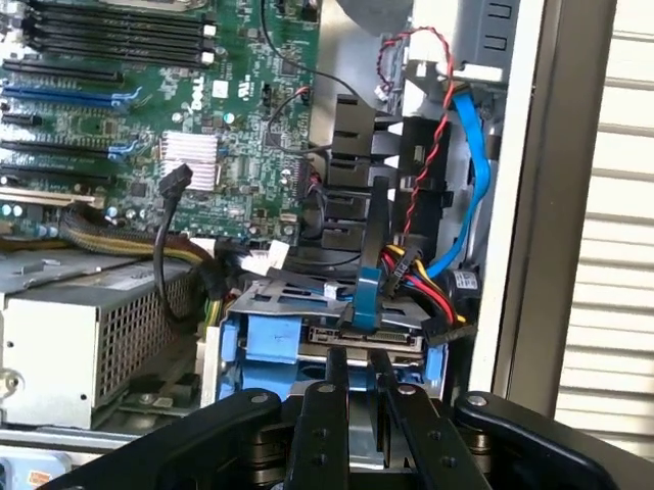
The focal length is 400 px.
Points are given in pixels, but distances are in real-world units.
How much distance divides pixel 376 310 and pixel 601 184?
324 mm

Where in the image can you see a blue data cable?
(475, 153)

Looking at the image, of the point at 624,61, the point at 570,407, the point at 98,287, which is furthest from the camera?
the point at 570,407

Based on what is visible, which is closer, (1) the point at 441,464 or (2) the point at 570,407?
(1) the point at 441,464

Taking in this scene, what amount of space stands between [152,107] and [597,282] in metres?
0.422

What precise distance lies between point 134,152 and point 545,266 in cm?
31.3

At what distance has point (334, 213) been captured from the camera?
26.2cm

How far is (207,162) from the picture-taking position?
32.8 cm

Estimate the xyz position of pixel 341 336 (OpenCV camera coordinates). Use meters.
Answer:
(0.008, 0.045, 0.209)

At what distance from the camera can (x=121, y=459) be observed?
78 millimetres

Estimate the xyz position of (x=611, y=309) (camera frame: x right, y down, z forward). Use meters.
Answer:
(0.265, 0.056, 0.370)

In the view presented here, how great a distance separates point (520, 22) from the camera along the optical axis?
180 millimetres

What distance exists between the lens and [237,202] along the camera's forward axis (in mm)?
337

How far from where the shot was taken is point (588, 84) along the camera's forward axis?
0.596 ft

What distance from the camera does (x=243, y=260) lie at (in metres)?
0.286

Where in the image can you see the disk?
(368, 335)

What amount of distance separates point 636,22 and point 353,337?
0.377 metres

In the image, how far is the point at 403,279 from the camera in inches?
6.47

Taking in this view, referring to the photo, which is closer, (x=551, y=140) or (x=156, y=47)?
(x=551, y=140)
